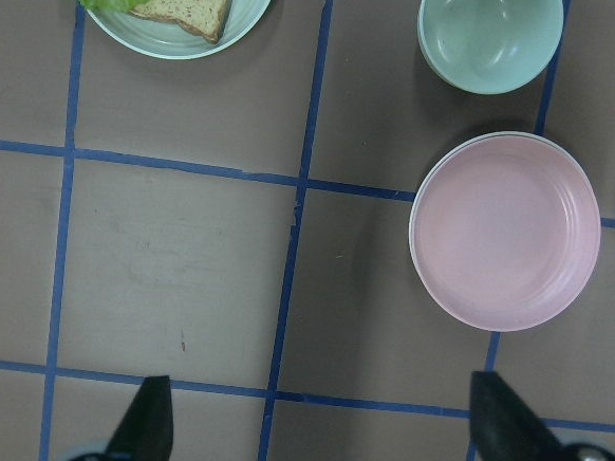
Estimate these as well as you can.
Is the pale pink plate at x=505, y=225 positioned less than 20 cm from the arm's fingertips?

No.

